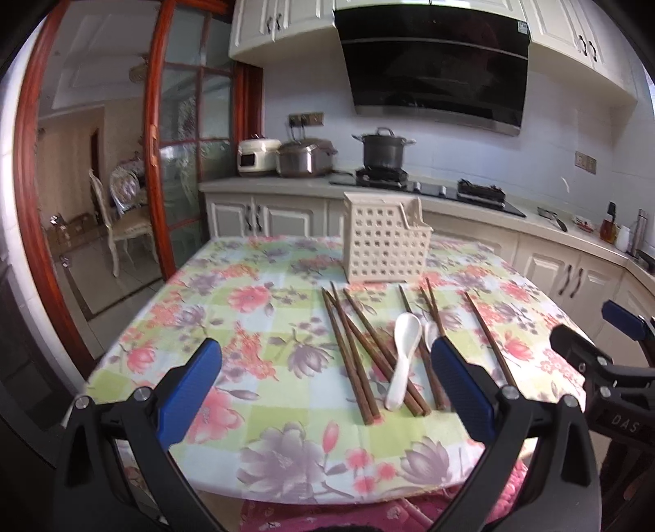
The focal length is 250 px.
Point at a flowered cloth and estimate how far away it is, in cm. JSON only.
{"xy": [278, 431], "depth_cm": 19.8}
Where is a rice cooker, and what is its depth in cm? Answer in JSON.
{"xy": [258, 154], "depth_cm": 126.8}
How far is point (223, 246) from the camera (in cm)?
60.6
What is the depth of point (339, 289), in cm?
43.3
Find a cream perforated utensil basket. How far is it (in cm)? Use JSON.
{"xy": [387, 235], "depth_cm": 41.1}
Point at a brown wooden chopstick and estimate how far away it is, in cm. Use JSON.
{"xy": [510, 379], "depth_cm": 22.9}
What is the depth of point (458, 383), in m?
0.080
